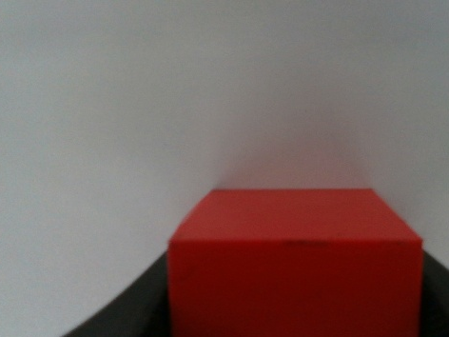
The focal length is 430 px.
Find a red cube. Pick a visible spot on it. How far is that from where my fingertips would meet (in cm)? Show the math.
Where the fingertips would meet: at (296, 289), depth ~ 11.9 cm
Red cube: at (296, 261), depth ~ 9.0 cm
Forward = object depth - fingertip depth = 9.0 - 11.9 = -2.9 cm
Right of the fingertips ~ -0.2 cm
Down from the fingertips ~ -1.4 cm
Straight-line distance = sqrt(forward**2 + right**2 + down**2) = sqrt((-2.9)**2 + (-0.2)**2 + (-1.4)**2) = 3.2 cm
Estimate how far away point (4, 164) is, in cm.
12.9
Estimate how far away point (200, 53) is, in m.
0.125
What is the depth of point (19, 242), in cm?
13.2
